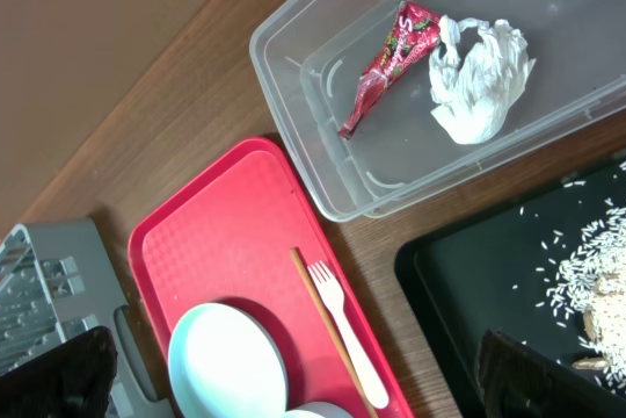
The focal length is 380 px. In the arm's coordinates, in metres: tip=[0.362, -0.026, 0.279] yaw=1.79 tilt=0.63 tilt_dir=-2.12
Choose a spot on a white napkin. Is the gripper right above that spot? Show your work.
White napkin: pixel (475, 92)
Going straight down, the gripper lands at: (442, 244)
Offset right in the picture ≈ 0.029 m
Offset up in the picture ≈ 0.127 m
Picture right, in the arm's axes = (cos(yaw), sin(yaw)) = (cos(1.79), sin(1.79)) = (-0.217, 0.976)
Picture up, in the arm's axes = (-sin(yaw), cos(yaw)) = (-0.976, -0.217)
Move = offset right × picture right + offset up × picture up = 0.029 × (-0.217, 0.976) + 0.127 × (-0.976, -0.217) = (-0.130, 0.001) m
New position = tip + move = (0.362, -0.026) + (-0.130, 0.001) = (0.232, -0.025) m
Distance to move = √((-0.130)² + 0.001²) = 0.130 m
Lined up (within 0.02 m)? 0.130 ≥ 0.02, so no
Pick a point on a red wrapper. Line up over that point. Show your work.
Red wrapper: pixel (413, 36)
Going straight down, the gripper lands at: (442, 244)
Offset right in the picture ≈ -0.023 m
Offset up in the picture ≈ 0.190 m
Picture right, in the arm's axes = (cos(yaw), sin(yaw)) = (cos(1.79), sin(1.79)) = (-0.217, 0.976)
Picture up, in the arm's axes = (-sin(yaw), cos(yaw)) = (-0.976, -0.217)
Move = offset right × picture right + offset up × picture up = -0.023 × (-0.217, 0.976) + 0.190 × (-0.976, -0.217) = (-0.180, -0.064) m
New position = tip + move = (0.362, -0.026) + (-0.180, -0.064) = (0.182, -0.090) m
Distance to move = √((-0.180)² + (-0.064)²) = 0.191 m
Already lined up (within 0.02 m)? 0.191 ≥ 0.02, so no
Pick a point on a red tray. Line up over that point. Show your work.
Red tray: pixel (212, 243)
Going straight down, the gripper lands at: (442, 244)
Offset right in the picture ≈ -0.280 m
Offset up in the picture ≈ -0.014 m
Picture right, in the arm's axes = (cos(yaw), sin(yaw)) = (cos(1.79), sin(1.79)) = (-0.217, 0.976)
Picture up, in the arm's axes = (-sin(yaw), cos(yaw)) = (-0.976, -0.217)
Move = offset right × picture right + offset up × picture up = -0.280 × (-0.217, 0.976) + (-0.014) × (-0.976, -0.217) = (0.074, -0.270) m
New position = tip + move = (0.362, -0.026) + (0.074, -0.270) = (0.436, -0.296) m
Distance to move = √(0.074² + (-0.270)²) = 0.280 m
Already lined up (within 0.02 m)? 0.280 ≥ 0.02, so no
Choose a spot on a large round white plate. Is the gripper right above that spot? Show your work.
Large round white plate: pixel (225, 365)
Going straight down, the gripper lands at: (442, 244)
Offset right in the picture ≈ -0.259 m
Offset up in the picture ≈ -0.168 m
Picture right, in the arm's axes = (cos(yaw), sin(yaw)) = (cos(1.79), sin(1.79)) = (-0.217, 0.976)
Picture up, in the arm's axes = (-sin(yaw), cos(yaw)) = (-0.976, -0.217)
Move = offset right × picture right + offset up × picture up = -0.259 × (-0.217, 0.976) + (-0.168) × (-0.976, -0.217) = (0.220, -0.216) m
New position = tip + move = (0.362, -0.026) + (0.220, -0.216) = (0.582, -0.242) m
Distance to move = √(0.220² + (-0.216)²) = 0.308 m
Lined up (within 0.02 m)? 0.308 ≥ 0.02, so no
